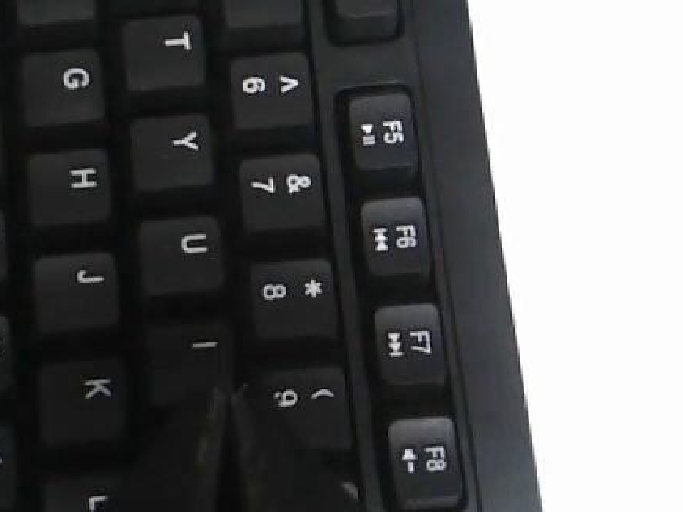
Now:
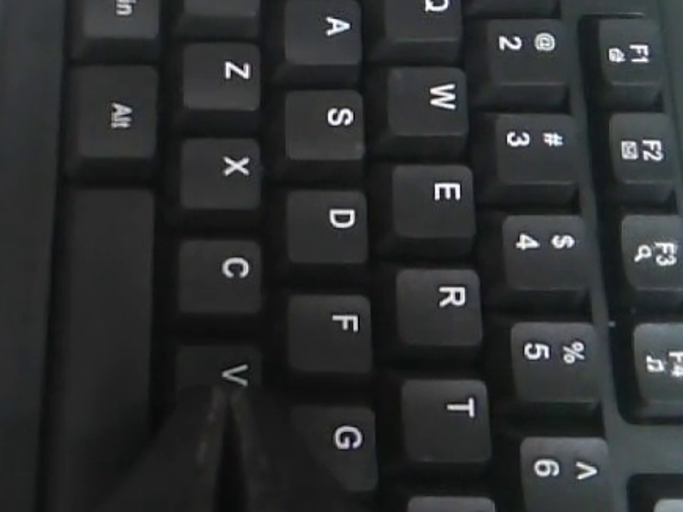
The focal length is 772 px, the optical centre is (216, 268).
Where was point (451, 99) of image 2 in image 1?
out of view
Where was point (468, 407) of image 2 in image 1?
[184, 41]
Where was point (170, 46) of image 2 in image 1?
out of view
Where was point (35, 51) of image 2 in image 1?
out of view
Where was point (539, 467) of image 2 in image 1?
[248, 85]
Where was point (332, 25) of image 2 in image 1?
out of view
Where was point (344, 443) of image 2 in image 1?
[73, 83]
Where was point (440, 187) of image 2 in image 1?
out of view
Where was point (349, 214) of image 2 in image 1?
out of view
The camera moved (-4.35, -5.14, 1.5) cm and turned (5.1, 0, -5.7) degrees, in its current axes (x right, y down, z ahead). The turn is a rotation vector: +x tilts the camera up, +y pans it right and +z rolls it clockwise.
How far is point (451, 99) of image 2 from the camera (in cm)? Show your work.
Same point in image 1: out of view, so can't triangulate
Estimated depth ≈ 13.9 cm
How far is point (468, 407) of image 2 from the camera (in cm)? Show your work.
Same point in image 1: (184, 41)
Lens distortion: small
Corrected for the turn = (184, 41) rotated by (-5.1, 0, 5.7) degrees = (204, 112)
Parallax in y = 112 − 407 = -295 px
Pixels from centre = 112 − 268 = -156 px
Depth = (focal length × move down − pixels from centre × move ahead) / parallax = (772 × (-5.14) − (-156) × 1.5) / (-295) = (-3968.08 − (-234)) / (-295) = -3734.08 / (-295) = 12.7 cm
